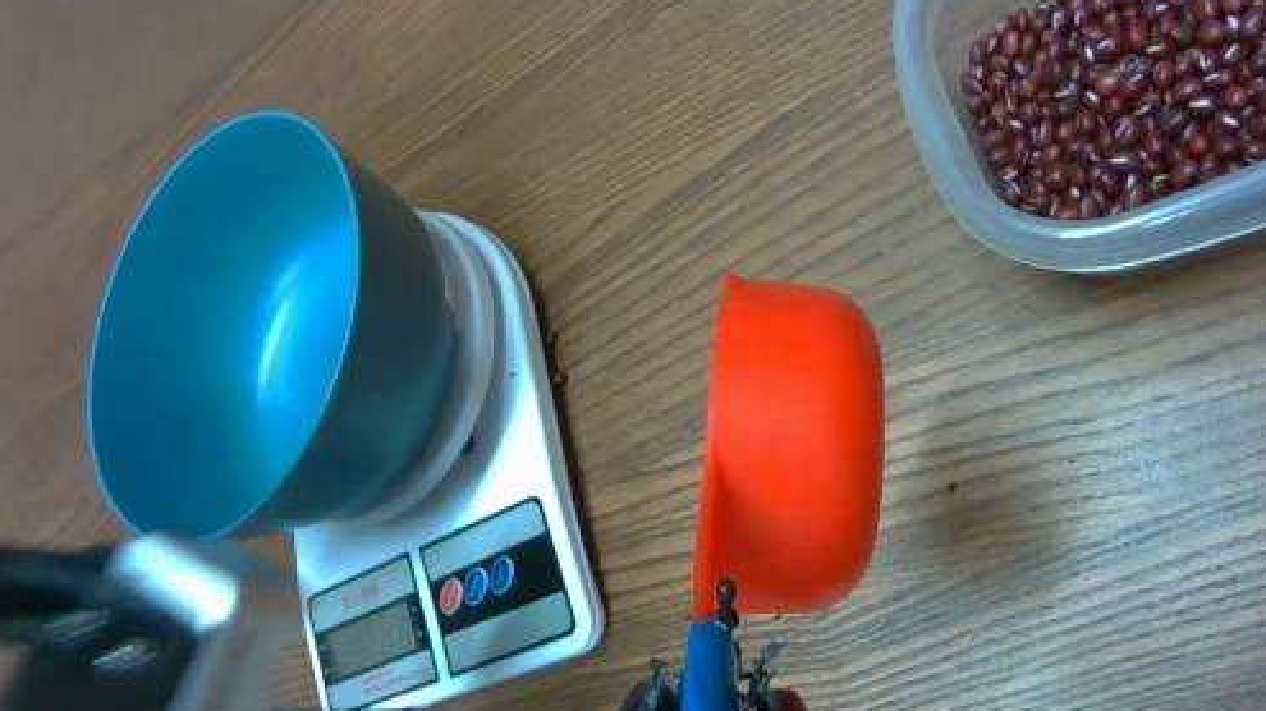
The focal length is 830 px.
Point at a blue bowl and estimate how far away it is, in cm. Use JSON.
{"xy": [274, 328], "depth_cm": 38.2}
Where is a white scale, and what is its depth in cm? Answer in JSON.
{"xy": [451, 599], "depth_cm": 34.1}
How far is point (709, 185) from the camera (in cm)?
34.2
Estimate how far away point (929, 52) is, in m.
0.232
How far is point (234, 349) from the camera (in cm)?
37.8
